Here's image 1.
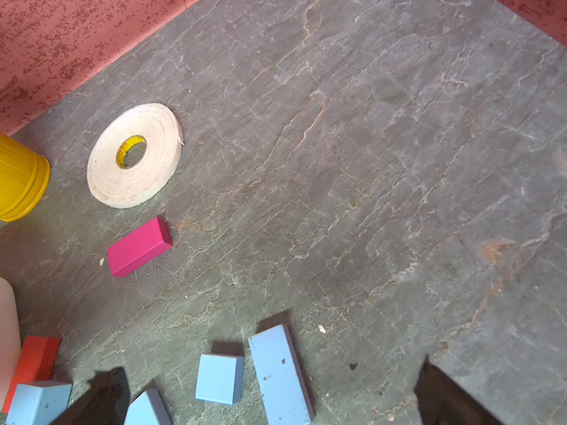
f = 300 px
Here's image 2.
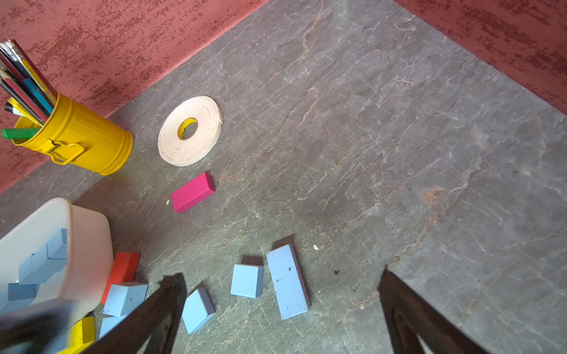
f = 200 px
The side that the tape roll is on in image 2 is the left.
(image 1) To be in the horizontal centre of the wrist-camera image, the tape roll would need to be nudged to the right.
